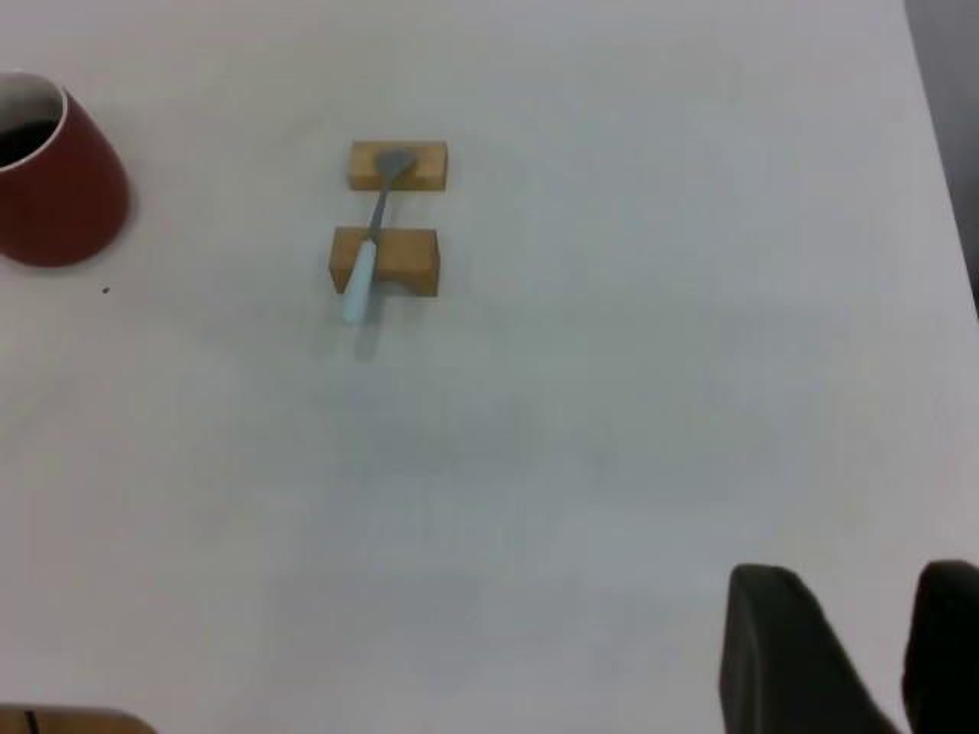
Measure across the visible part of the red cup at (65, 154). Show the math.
Real size ≈ 10.5 cm
Edges: (65, 90), (65, 265)
Size in pixels = 265 − 90 = 175 px
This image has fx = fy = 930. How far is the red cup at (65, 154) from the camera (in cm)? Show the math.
Distance from the camera = focal length × real size ÷ size in pixels = 930 × 10.5 ÷ 175 = 55.8 cm
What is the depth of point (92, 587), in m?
0.480
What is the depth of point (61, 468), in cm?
51.3
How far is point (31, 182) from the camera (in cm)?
51.7
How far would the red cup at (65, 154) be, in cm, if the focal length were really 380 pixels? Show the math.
Distance from the camera = focal length × real size ÷ size in pixels = 380 × 10.5 ÷ 175 = 22.8 cm
